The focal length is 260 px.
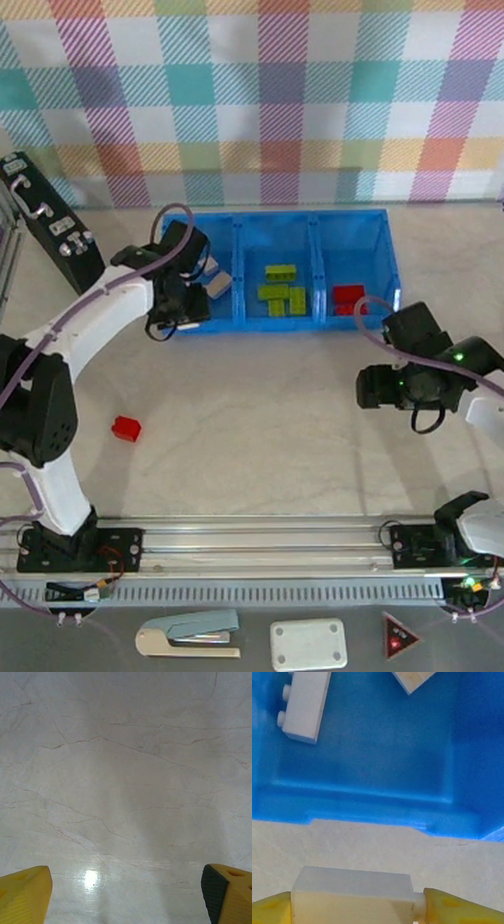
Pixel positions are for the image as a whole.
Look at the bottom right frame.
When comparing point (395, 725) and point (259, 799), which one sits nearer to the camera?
point (259, 799)

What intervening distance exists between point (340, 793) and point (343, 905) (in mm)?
119

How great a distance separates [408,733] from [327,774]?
6.7cm

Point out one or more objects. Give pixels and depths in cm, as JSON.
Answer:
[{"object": "cream lego", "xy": [349, 909], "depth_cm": 7.9}]

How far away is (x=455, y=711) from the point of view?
20.4 centimetres

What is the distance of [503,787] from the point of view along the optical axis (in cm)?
14.1

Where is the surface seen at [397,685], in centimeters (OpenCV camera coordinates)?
(1.4, -8.2, 19.4)

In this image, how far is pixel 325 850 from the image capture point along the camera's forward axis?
19.8 centimetres

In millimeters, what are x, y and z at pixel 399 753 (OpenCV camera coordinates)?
(16, -33, 199)

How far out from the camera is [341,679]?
0.612 ft

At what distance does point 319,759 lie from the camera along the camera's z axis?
187 millimetres

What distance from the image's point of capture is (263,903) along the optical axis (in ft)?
0.251

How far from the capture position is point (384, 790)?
198 mm

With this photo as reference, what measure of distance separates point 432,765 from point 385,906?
0.143 meters

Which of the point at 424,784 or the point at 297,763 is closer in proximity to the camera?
the point at 297,763

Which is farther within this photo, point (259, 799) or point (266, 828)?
point (266, 828)

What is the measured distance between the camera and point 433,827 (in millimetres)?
152

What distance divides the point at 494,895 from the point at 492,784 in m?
0.128
